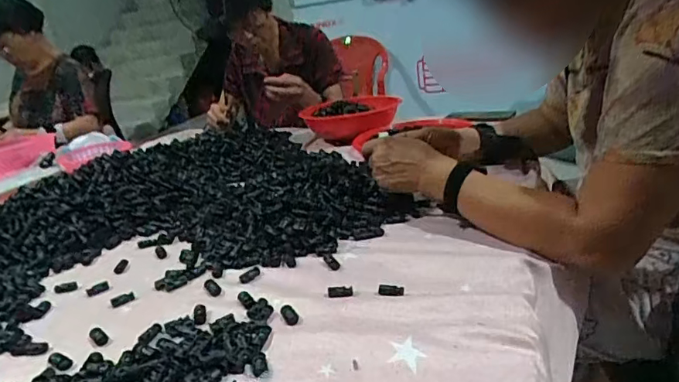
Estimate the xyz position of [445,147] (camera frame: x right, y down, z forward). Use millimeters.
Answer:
(169, -70, 812)

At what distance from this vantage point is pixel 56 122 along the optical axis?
1542mm

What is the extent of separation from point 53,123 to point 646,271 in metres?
1.574

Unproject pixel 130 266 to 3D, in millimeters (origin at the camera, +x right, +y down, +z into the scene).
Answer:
(-287, 104, 697)

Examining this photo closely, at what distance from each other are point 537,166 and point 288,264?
0.481 meters

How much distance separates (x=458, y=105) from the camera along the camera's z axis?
2.444 meters

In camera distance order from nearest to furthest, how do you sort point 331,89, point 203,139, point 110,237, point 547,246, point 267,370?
point 267,370 → point 547,246 → point 110,237 → point 203,139 → point 331,89

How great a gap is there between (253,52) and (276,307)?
97.8cm

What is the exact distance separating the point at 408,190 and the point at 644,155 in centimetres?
29.1

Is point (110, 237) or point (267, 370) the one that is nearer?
point (267, 370)

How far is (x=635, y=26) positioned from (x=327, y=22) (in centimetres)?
184.9

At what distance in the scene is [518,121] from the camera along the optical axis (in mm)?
845

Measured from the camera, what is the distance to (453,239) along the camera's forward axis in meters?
0.635

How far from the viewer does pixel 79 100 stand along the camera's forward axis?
1.569 metres

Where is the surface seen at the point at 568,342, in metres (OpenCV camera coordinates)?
(0.246, 0.164, 0.547)

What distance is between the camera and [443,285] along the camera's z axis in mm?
534

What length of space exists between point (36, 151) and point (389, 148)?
43.54 inches

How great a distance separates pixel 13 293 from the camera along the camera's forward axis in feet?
2.110

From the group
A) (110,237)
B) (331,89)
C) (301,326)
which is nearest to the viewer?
(301,326)

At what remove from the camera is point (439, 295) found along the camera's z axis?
0.520m

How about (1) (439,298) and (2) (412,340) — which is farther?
(1) (439,298)

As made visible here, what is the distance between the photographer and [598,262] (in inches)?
21.27

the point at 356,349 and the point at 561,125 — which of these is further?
the point at 561,125
